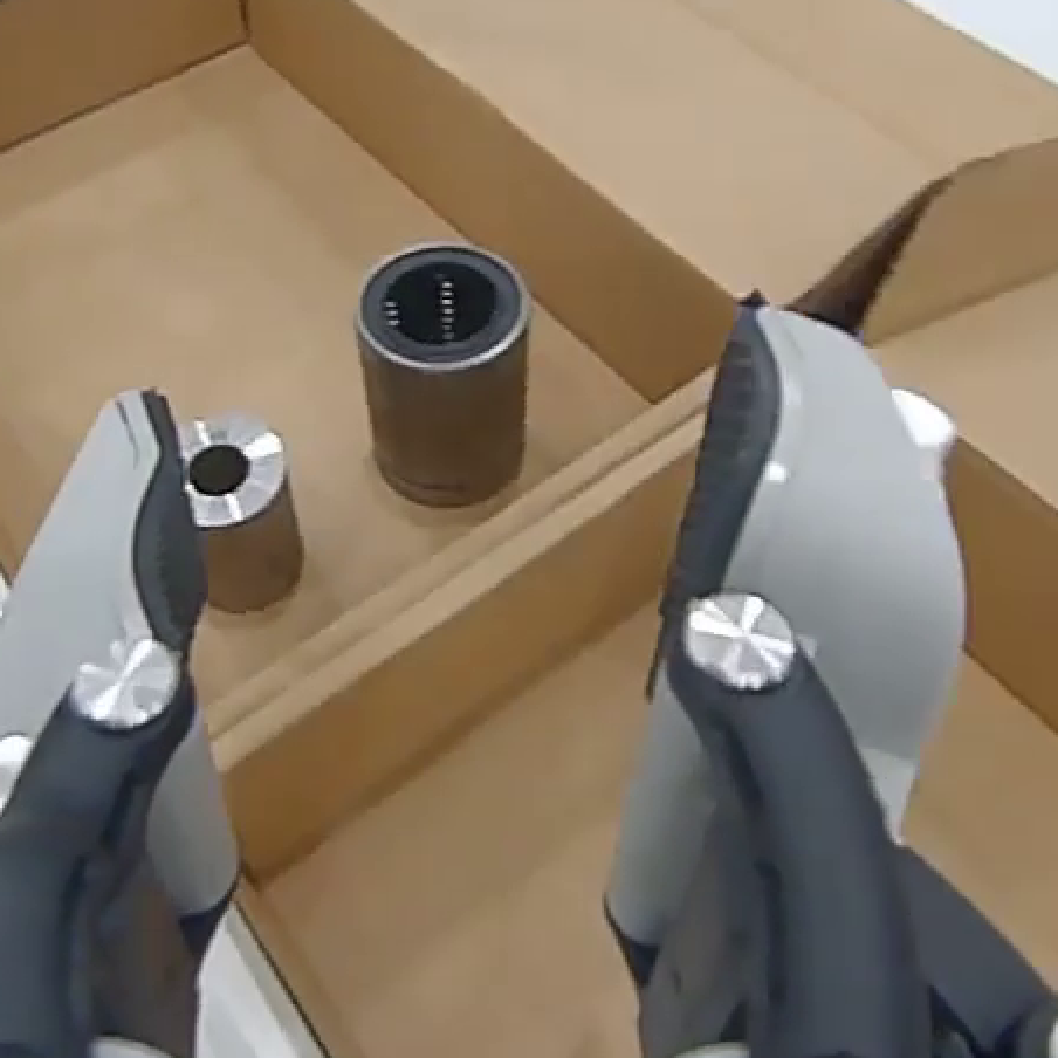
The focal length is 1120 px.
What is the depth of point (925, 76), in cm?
50.8
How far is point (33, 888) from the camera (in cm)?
7.3
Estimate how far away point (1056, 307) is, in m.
0.373
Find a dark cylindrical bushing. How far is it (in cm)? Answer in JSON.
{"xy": [441, 455], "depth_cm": 35.1}
